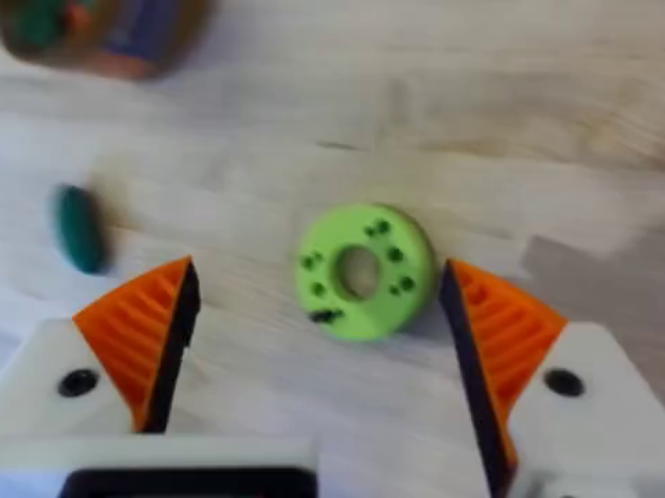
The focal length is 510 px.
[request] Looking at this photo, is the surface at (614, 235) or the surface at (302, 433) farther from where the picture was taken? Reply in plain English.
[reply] It would be the surface at (302, 433).
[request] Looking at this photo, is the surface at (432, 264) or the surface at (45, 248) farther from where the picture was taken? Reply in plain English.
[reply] It would be the surface at (45, 248).
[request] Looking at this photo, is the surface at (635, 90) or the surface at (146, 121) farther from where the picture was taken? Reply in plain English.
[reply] It would be the surface at (146, 121).
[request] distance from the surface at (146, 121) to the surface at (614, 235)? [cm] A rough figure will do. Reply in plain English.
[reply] About 36 centimetres, straight-line.
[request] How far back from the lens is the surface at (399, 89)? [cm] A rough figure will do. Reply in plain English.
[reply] Maybe 33 centimetres.
